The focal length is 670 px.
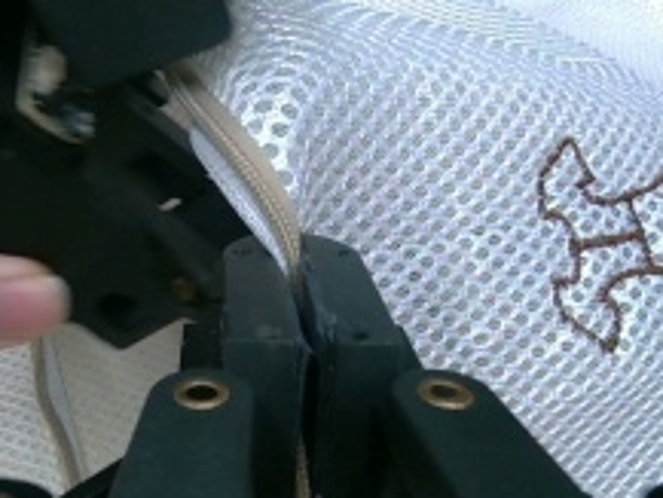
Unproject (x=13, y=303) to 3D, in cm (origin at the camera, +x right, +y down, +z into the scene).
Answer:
(-4.6, 0.8, 9.0)

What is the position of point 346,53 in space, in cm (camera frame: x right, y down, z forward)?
(0.3, -4.6, 15.8)

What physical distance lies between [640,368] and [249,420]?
157 mm

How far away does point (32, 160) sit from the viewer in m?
0.086

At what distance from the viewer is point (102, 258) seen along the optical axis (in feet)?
0.351

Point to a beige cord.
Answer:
[255, 178]

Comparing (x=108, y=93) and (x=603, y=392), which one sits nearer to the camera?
(x=108, y=93)

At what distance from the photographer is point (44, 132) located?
89 mm

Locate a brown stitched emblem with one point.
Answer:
[655,239]

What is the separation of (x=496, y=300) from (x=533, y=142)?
43mm

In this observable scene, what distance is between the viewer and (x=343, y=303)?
10.9 centimetres

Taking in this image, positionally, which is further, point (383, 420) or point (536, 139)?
point (536, 139)

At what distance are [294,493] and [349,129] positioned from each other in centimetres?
8.4

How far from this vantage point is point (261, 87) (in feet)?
0.450

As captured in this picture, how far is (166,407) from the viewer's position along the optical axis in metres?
0.084

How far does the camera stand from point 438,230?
173mm

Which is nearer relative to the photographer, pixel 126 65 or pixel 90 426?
pixel 126 65

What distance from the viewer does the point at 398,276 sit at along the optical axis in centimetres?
17.0
